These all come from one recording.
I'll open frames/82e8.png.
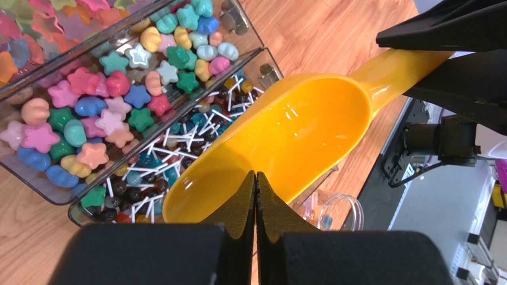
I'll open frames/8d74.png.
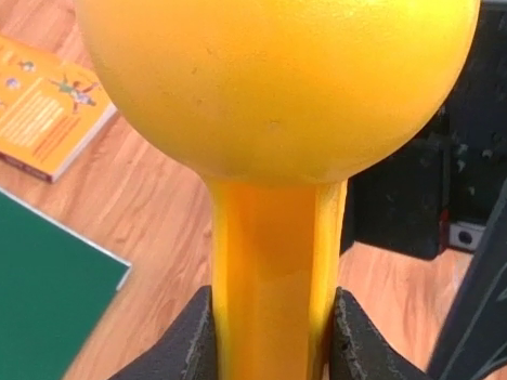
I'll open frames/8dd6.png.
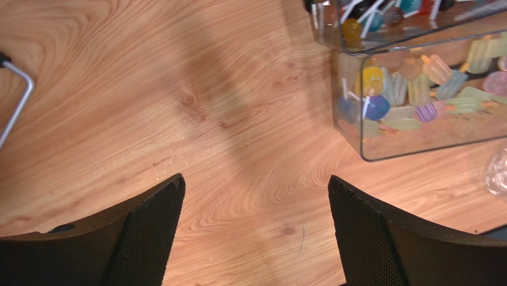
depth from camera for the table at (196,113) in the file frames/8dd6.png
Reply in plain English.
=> I'd say 228 mm.
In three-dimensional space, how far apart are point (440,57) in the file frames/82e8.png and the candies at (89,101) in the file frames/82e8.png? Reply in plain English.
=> Roughly 261 mm.
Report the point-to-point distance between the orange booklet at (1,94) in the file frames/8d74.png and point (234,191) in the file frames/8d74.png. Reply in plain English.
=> Roughly 663 mm.
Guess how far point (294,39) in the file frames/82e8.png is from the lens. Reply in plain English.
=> I'd say 371 mm.
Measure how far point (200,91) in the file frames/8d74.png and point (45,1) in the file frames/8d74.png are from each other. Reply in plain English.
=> Best guess: 814 mm.
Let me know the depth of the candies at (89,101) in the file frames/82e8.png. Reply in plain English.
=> Maybe 222 mm.
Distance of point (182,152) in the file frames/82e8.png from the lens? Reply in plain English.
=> About 274 mm from the camera.
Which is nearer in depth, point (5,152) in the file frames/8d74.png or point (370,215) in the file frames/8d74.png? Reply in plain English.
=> Looks like point (370,215) in the file frames/8d74.png.
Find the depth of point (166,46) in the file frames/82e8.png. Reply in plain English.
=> About 259 mm from the camera.
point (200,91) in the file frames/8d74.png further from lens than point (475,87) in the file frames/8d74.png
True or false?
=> False
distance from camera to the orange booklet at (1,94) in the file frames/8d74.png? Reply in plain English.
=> That's 719 mm.
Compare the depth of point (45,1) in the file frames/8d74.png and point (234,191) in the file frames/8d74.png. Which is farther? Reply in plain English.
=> Looks like point (45,1) in the file frames/8d74.png.
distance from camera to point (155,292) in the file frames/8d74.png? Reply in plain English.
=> Maybe 632 mm.
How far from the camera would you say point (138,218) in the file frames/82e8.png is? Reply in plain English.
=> It's 258 mm away.
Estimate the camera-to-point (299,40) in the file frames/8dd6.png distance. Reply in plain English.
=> About 209 mm.
